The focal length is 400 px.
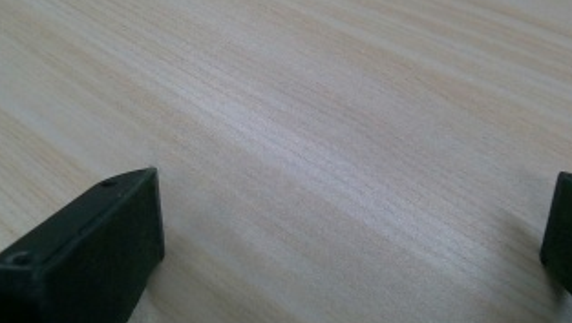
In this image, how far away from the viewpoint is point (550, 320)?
9.0 centimetres

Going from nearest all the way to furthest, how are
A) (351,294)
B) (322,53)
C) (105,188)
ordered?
1. (105,188)
2. (351,294)
3. (322,53)

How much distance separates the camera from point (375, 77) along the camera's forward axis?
12.2 centimetres

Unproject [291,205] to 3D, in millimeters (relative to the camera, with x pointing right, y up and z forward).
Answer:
(2, -12, 106)

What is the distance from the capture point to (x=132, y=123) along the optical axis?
0.119m

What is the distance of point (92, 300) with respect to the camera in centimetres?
6.3

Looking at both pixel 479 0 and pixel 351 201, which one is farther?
pixel 479 0

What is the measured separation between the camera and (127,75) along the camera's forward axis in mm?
127

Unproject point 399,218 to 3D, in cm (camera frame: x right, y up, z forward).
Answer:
(3.0, -1.5, 10.3)

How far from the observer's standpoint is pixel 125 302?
0.073 metres

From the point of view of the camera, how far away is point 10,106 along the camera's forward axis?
0.124 m

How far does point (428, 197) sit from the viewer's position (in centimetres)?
10.5

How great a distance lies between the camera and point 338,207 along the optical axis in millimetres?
105

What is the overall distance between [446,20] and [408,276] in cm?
8.7

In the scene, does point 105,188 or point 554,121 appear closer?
point 105,188

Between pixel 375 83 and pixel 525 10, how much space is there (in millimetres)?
63

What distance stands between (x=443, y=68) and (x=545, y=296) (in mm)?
70

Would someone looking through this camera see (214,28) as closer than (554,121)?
No

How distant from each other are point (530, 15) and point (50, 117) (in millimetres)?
158

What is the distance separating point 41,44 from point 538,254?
0.529 feet

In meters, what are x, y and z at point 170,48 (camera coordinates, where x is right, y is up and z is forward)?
(-0.037, 0.037, 0.131)

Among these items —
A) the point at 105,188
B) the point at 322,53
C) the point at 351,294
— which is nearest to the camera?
the point at 105,188

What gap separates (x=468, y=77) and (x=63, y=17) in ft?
0.447
